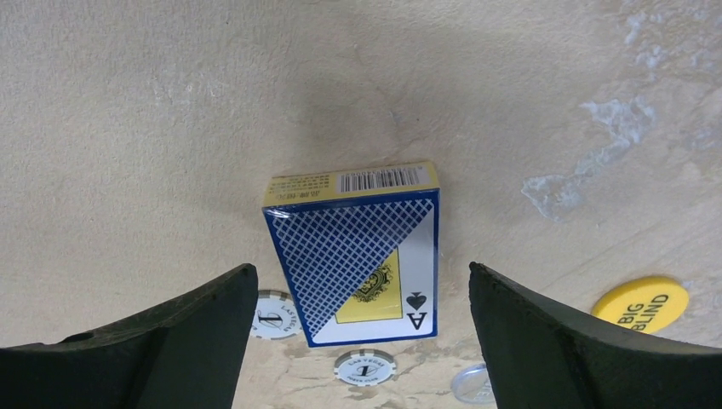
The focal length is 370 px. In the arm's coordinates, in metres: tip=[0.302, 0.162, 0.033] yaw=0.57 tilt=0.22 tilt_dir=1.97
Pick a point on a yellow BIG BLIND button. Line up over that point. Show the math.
Yellow BIG BLIND button: at (643, 306)
Going straight down, the gripper lands at: (362, 269)
Error right in the picture ≈ 0.156 m
Error up in the picture ≈ -0.055 m
Picture right, in the arm's axes = (cos(yaw), sin(yaw)) = (cos(0.57), sin(0.57)) = (0.842, 0.540)
Picture up, in the arm's axes = (-sin(yaw), cos(yaw)) = (-0.540, 0.842)
Move = error right × picture right + error up × picture up = 0.156 × (0.842, 0.540) + (-0.055) × (-0.540, 0.842) = (0.161, 0.038) m
Goal = tip + move = (0.302, 0.162) + (0.161, 0.038) = (0.463, 0.200) m
Distance to move = √(0.161² + 0.038²) = 0.165 m
Lined up before moving (within 0.02 m)? 0.165 ≥ 0.02, so no
